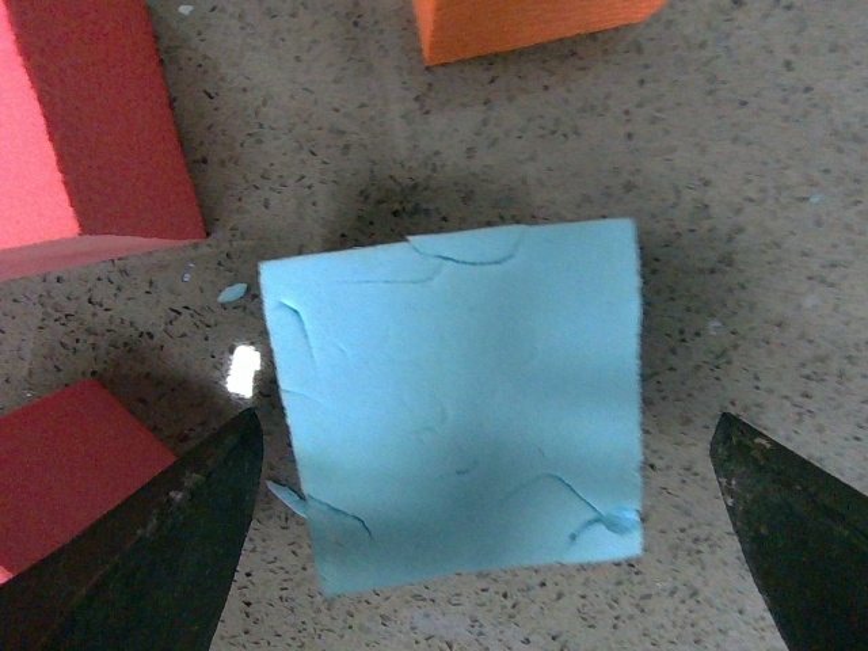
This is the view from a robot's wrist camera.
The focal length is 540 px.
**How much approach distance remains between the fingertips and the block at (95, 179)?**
0.012 meters

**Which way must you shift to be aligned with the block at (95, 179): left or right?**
left

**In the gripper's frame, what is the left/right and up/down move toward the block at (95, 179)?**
left by 0.067 meters, then up by 0.044 meters

